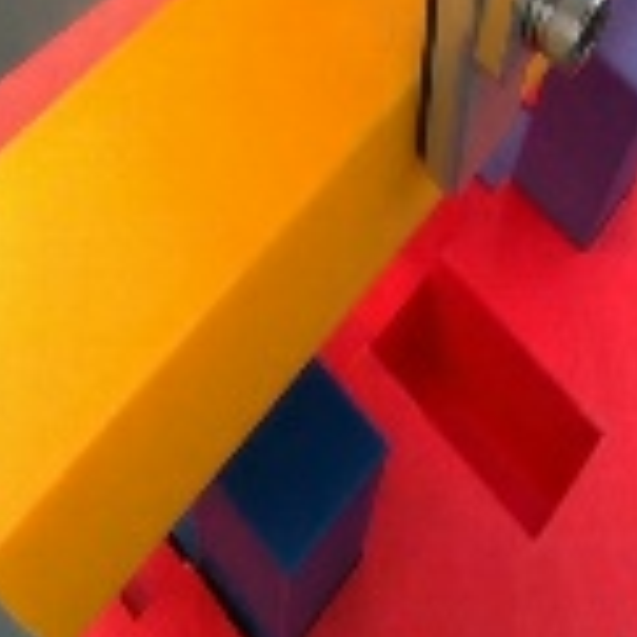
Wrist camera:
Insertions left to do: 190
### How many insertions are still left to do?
190 insertions

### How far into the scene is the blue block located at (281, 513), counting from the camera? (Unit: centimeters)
16.5

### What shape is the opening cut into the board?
The opening is rectangular.

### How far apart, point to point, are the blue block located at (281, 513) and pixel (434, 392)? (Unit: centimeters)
13.3

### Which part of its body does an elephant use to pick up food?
An elephant uses its trunk to pick up food.

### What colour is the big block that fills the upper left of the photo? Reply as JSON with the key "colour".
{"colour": "yellow-orange"}

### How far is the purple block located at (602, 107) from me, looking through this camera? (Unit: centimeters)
22.4

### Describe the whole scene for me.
A large, long block stretches across the left of the view, close to the camera, next to a metallic part at the top. Below it is a board with a recessed slot, and there are dark blue and purple blocks standing around it. The picture is a bit blurry.

